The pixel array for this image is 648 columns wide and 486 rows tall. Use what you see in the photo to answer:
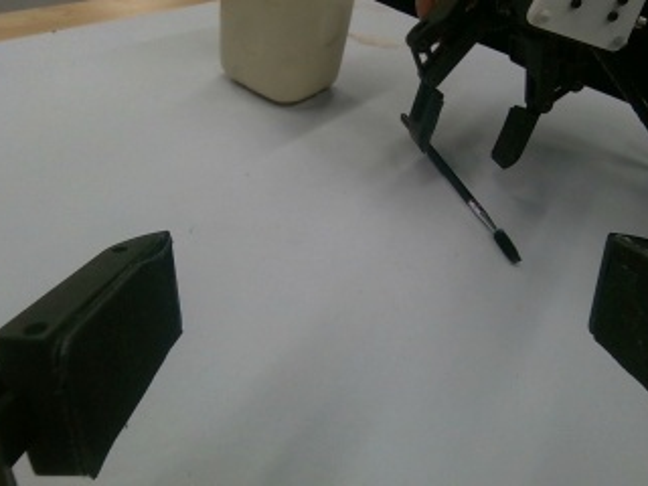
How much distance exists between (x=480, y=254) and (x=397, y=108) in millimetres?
173

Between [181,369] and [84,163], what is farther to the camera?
[84,163]

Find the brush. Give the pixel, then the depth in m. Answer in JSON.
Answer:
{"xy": [470, 207], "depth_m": 0.300}

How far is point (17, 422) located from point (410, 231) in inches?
9.19

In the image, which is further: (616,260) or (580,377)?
(580,377)

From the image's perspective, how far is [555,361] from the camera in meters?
0.220

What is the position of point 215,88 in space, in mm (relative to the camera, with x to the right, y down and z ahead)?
(-86, -124, 354)

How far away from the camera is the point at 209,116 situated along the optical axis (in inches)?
12.74

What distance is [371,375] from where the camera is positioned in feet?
0.648

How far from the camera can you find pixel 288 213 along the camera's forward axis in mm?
264

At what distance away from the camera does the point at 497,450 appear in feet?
0.597

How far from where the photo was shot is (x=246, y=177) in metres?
0.281

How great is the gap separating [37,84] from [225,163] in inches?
6.03

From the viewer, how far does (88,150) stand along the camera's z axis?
273mm

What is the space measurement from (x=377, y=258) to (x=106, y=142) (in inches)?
7.30

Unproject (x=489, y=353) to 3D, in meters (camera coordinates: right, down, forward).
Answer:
(0.083, 0.055, 0.217)

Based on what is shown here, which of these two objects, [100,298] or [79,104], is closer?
[100,298]

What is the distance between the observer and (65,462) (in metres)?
0.065
